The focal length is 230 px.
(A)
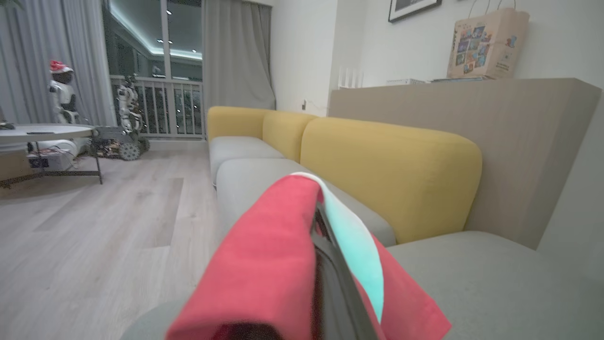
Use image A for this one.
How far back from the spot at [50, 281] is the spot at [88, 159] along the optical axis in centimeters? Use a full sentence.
From the camera, the spot at [88, 159] is more distant than the spot at [50, 281] by 167 centimetres.

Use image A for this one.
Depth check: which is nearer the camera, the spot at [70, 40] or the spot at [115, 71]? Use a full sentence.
Between the spot at [70, 40] and the spot at [115, 71], the one that comes first in depth is the spot at [70, 40].

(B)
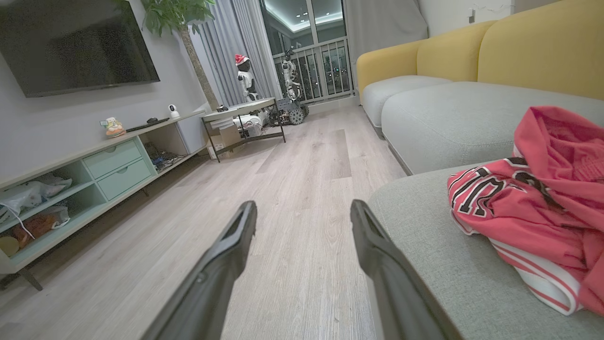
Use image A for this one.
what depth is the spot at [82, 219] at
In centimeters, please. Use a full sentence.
The spot at [82, 219] sits 139 centimetres from the camera.

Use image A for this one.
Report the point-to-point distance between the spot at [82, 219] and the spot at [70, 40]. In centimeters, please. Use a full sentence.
As the crow flies, the spot at [82, 219] to the spot at [70, 40] is 263 centimetres.

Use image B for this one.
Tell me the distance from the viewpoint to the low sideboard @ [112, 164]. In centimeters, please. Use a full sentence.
The picture puts the low sideboard @ [112, 164] at a depth of 152 centimetres.

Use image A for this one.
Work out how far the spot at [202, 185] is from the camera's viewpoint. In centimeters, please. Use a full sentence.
The spot at [202, 185] appears at a camera distance of 209 centimetres.

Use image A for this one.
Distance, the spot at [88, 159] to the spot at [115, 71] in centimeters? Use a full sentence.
The spot at [88, 159] and the spot at [115, 71] are 136 centimetres apart.

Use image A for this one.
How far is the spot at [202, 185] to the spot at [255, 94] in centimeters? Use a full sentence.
The distance of the spot at [202, 185] from the spot at [255, 94] is about 182 centimetres.

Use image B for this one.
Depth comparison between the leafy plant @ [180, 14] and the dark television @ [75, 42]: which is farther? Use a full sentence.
Of the leafy plant @ [180, 14] and the dark television @ [75, 42], the one sitting further away is the leafy plant.

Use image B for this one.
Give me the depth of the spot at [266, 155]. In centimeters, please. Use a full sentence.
The spot at [266, 155] lies at roughly 223 centimetres from the camera.

